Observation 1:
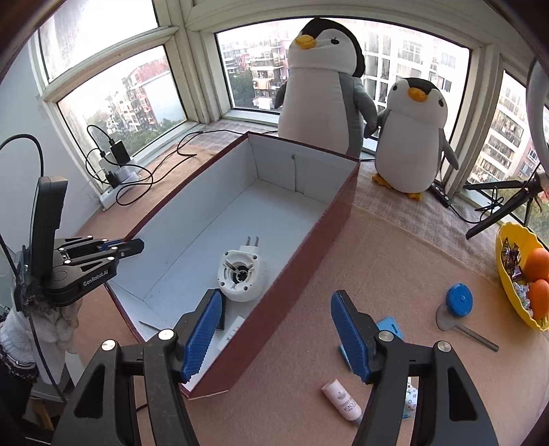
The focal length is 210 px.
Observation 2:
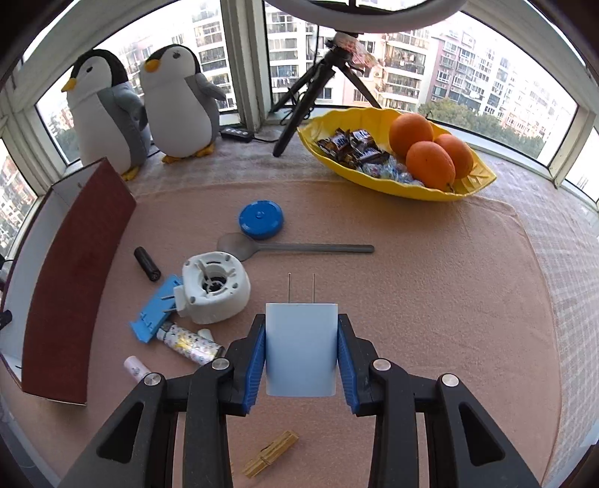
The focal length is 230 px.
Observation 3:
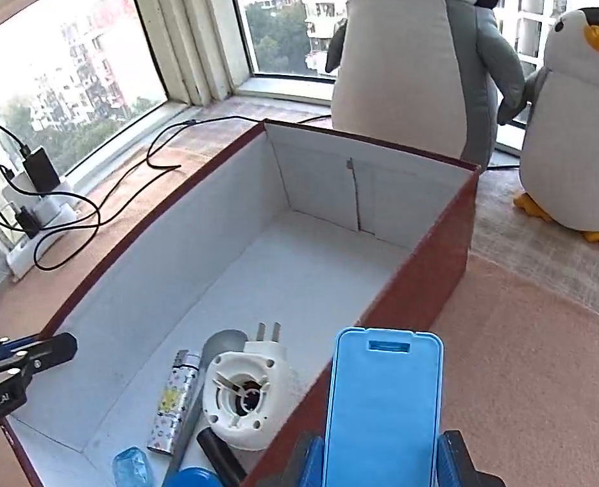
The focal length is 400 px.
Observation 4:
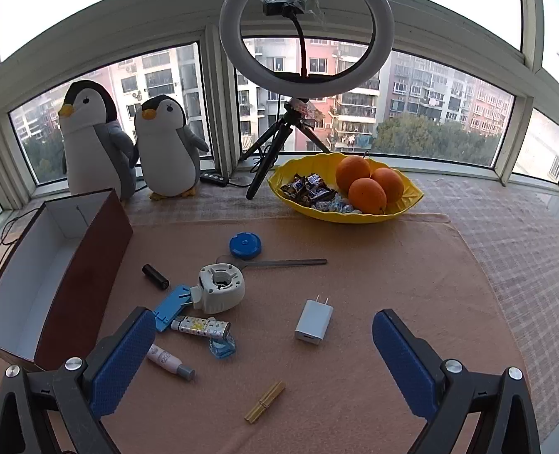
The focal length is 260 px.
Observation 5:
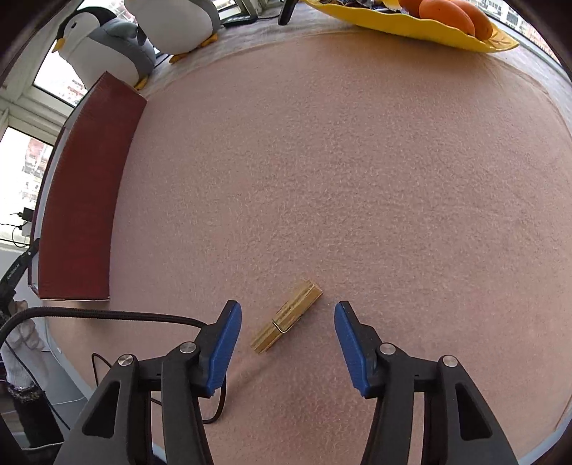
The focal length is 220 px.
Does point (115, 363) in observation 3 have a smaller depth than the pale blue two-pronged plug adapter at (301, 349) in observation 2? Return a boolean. false
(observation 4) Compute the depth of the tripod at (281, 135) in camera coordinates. about 46.7 cm
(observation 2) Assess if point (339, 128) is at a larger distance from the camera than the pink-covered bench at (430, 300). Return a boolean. true
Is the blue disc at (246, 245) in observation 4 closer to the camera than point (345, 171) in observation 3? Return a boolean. false
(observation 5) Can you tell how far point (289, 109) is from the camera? about 16.9 cm
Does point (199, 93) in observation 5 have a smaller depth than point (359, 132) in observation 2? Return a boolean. true
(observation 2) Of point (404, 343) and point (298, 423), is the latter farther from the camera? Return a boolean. false
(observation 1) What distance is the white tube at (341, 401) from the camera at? about 16.3 cm
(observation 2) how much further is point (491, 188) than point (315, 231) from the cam about 5.1 cm
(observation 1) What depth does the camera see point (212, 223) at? about 34.0 cm
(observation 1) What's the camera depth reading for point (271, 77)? about 46.2 cm
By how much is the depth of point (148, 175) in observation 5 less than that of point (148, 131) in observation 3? 43.7 cm
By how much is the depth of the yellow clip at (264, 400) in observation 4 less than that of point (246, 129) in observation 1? 31.5 cm
